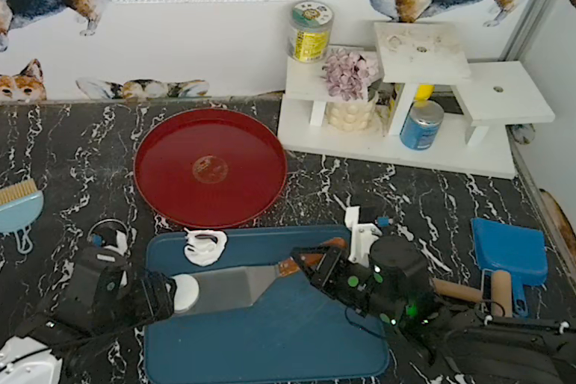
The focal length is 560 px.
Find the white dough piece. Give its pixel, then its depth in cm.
(203, 247), 98.6 cm
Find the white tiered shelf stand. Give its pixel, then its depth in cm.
(417, 98), 108.7 cm
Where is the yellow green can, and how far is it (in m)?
(310, 23), 1.031 m
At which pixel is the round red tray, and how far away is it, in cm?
(210, 167), 111.9 cm
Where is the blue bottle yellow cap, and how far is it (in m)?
(421, 125), 1.078 m
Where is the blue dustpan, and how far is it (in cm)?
(497, 246), 100.3 cm
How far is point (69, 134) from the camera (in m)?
1.189
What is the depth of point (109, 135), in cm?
118.3
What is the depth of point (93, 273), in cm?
66.3
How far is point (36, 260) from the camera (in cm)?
99.1
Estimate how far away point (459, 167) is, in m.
1.118
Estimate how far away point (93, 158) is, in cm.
114.1
